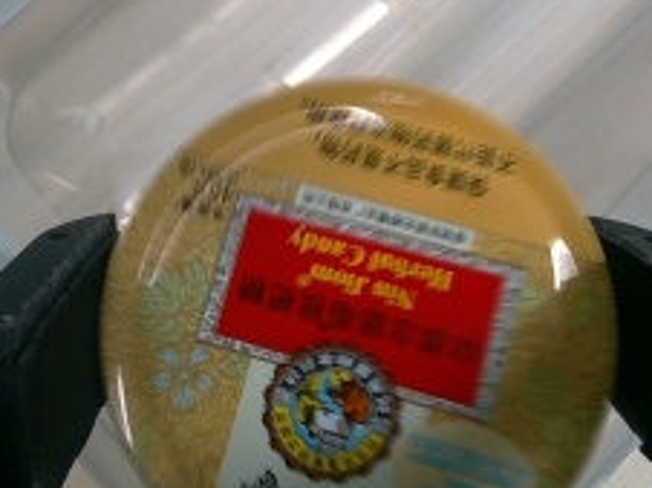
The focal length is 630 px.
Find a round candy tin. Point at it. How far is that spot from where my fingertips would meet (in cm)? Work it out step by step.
Where the fingertips would meet: at (348, 249), depth ~ 11.2 cm
Round candy tin: at (362, 307), depth ~ 7.8 cm
Forward = object depth - fingertip depth = 7.8 - 11.2 = -3.4 cm
Right of the fingertips ~ -0.2 cm
Down from the fingertips ~ 0.5 cm
Total distance = sqrt(forward**2 + right**2 + down**2) = sqrt((-3.4)**2 + (-0.2)**2 + 0.5**2) = 3.4 cm
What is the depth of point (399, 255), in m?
0.078
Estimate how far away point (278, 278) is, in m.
0.079
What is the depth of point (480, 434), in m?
0.077
